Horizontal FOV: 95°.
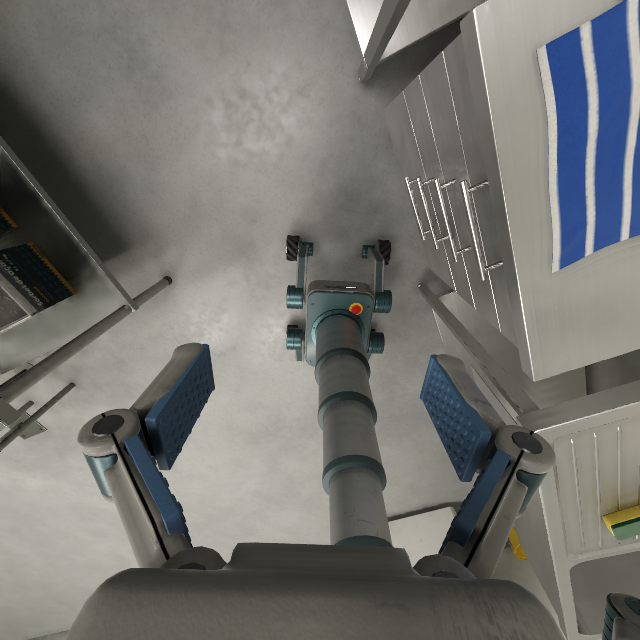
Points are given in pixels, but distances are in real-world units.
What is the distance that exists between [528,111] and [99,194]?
1.494 meters

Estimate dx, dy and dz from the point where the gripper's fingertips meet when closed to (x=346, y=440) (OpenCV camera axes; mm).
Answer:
(52, 213, 441)

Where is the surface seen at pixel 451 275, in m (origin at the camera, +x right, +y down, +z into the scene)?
(0.427, -0.145, 0.955)

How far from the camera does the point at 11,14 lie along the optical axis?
0.986 metres

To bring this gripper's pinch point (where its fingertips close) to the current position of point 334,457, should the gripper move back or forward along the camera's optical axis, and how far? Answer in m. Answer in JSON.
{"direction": "forward", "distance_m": 0.421}

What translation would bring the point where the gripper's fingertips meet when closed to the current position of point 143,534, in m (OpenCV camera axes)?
(-0.040, 0.026, -0.068)

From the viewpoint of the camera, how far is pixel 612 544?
80.5cm

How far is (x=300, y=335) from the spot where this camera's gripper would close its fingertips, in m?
1.032

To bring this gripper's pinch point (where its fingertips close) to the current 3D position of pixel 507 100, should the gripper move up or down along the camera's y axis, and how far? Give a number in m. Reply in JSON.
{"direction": "up", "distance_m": 0.306}

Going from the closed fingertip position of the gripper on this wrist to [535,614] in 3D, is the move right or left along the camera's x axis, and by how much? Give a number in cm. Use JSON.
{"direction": "right", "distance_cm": 3.2}

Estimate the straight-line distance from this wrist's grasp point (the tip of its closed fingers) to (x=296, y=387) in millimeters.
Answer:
1611

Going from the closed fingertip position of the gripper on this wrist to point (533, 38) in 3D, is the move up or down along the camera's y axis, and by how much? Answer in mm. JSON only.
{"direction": "up", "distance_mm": 360}

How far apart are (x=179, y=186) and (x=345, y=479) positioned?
126.1 cm

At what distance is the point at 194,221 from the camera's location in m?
1.284

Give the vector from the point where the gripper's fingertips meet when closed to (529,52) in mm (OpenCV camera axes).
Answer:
(255, -349, 223)

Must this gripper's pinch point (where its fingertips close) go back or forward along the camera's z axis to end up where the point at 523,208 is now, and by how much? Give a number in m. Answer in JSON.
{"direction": "forward", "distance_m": 0.304}

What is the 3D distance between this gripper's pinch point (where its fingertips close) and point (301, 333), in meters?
1.036

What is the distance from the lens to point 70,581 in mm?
2749

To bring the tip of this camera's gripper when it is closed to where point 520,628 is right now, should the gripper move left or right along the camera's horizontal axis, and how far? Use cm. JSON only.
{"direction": "right", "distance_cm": 2.8}

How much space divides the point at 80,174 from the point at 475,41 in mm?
1465
